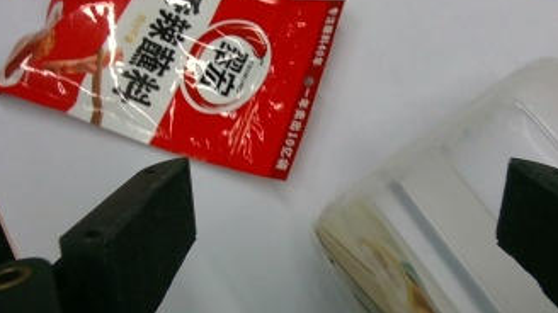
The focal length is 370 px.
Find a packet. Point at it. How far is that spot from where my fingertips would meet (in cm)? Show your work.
Where the fingertips would meet: at (343, 172), depth ≈ 11.2 cm
Packet: at (172, 53), depth ≈ 27.9 cm
Ahead = object depth - fingertip depth = 27.9 - 11.2 = 16.7 cm
Right of the fingertips ≈ -11.6 cm
Down from the fingertips ≈ -8.0 cm
Straight-line distance = sqrt(ahead^2 + right^2 + down^2) = sqrt(16.7^2 + (-11.6)^2 + (-8.0)^2) = 21.9 cm
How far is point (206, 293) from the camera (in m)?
0.23
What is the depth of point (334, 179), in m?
0.26
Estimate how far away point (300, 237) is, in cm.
24.6
